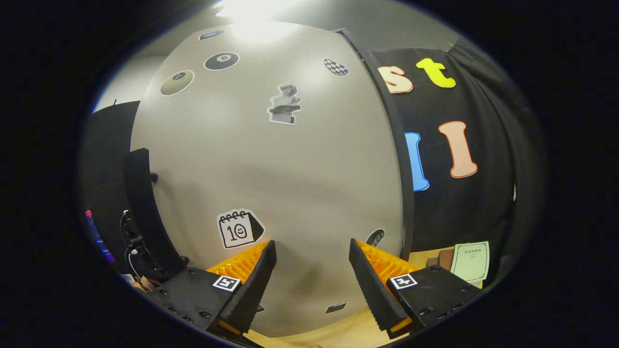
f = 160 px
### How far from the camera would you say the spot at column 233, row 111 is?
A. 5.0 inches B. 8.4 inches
A.

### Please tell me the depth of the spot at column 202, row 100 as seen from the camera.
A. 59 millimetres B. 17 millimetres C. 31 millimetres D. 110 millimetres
D.

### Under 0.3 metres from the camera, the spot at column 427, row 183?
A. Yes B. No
B.

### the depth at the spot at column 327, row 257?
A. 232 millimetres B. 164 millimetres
B.

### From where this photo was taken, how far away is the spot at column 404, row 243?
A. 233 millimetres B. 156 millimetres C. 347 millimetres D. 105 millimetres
A.

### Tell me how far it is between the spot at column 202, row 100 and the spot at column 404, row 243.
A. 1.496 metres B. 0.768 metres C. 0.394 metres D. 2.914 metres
C.

